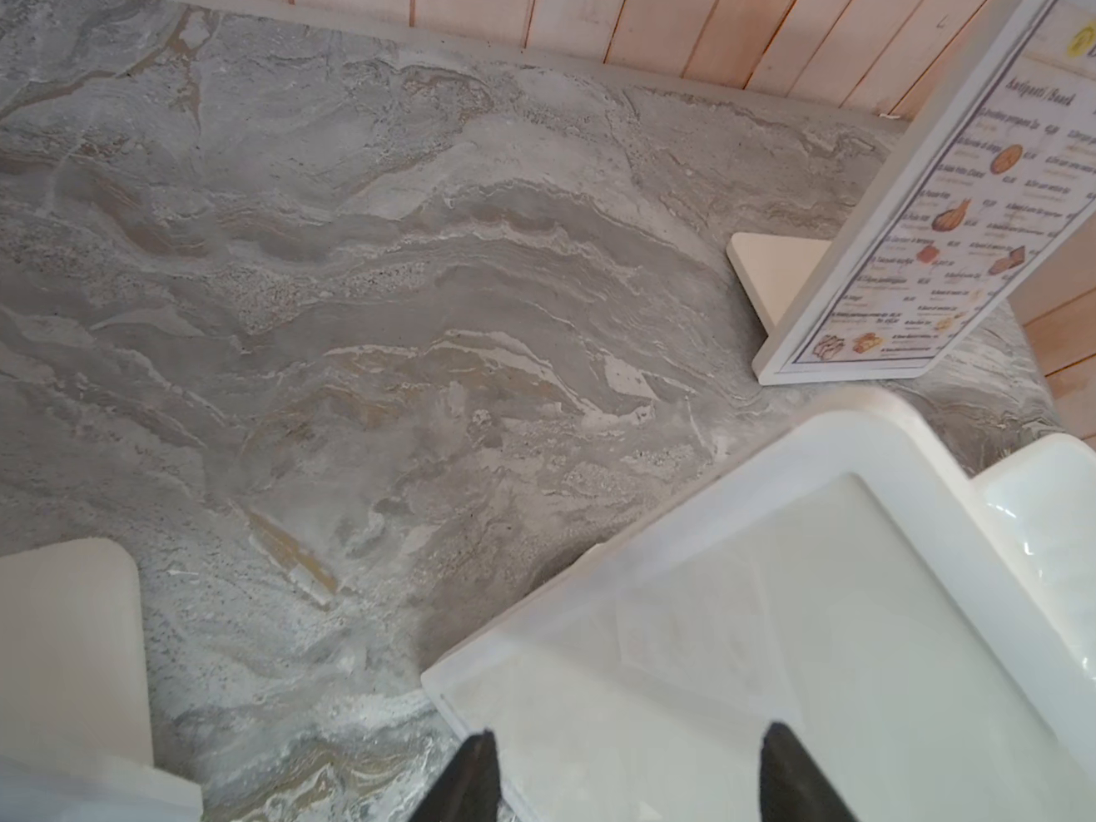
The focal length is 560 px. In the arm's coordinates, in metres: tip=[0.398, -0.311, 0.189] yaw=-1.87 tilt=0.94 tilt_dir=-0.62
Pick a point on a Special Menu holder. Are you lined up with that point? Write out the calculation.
Special Menu holder: at (1083, 73)
Where the gripper would land, going straight down: (492, 718)
Offset right in the image ≈ 0.196 m
Offset up in the image ≈ 0.230 m
Image right, in the arm's axes = (cos(yaw), sin(yaw)) = (cos(-1.87), sin(-1.87)) = (-0.295, -0.956)
Image up, in the arm's axes = (-sin(yaw), cos(yaw)) = (0.956, -0.295)
Move = offset right * image right + offset up * image up = 0.196 * (-0.295, -0.956) + 0.230 * (0.956, -0.295) = (0.162, -0.255) m
Target = tip + move = (0.398, -0.311) + (0.162, -0.255) = (0.560, -0.566) m
Length of the move = sqrt(0.162^2 + (-0.255)^2) = 0.302 m
Lined up (within 0.02 m)? 0.302 >= 0.02, so no
